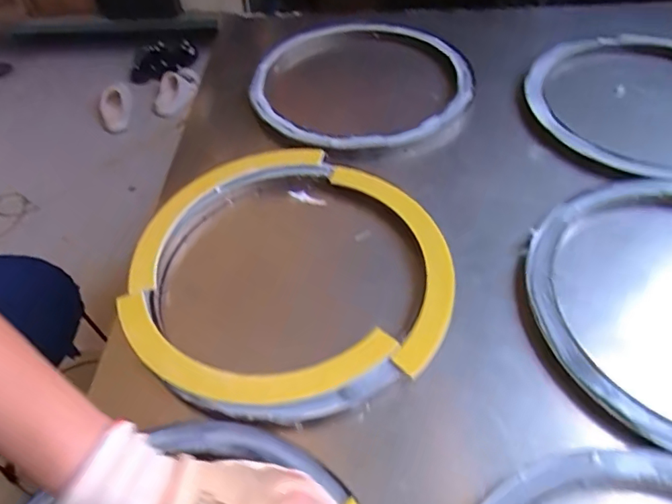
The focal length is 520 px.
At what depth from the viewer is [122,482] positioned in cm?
31.4

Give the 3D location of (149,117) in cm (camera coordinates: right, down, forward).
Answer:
(-71.1, -51.1, 198.3)

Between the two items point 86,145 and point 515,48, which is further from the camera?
point 86,145

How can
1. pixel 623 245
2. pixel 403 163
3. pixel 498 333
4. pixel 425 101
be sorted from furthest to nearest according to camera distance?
pixel 425 101
pixel 403 163
pixel 623 245
pixel 498 333

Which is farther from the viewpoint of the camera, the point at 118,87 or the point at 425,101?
the point at 118,87

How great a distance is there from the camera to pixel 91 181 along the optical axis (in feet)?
6.400

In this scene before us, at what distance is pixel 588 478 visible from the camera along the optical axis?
0.426 metres

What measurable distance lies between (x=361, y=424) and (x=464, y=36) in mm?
625

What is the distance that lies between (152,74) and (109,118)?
25.0 cm

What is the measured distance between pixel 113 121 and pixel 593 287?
188.1 cm

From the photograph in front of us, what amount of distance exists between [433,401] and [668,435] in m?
0.195

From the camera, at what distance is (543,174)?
650 millimetres

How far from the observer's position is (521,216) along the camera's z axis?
60.5 cm

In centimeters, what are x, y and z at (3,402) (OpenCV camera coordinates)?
(-20.7, 9.3, 32.3)

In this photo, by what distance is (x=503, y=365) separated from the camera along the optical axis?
50.3 centimetres

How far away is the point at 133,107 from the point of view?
1.983 meters

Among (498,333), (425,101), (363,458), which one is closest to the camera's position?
(363,458)

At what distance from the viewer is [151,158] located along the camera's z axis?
1904 millimetres

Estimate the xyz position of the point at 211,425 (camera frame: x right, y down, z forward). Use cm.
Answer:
(-11.0, 15.2, 45.7)

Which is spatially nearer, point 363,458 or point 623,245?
point 363,458

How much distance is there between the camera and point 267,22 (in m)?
0.967

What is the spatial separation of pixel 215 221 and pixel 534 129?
457mm

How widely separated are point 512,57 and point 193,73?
4.854 ft
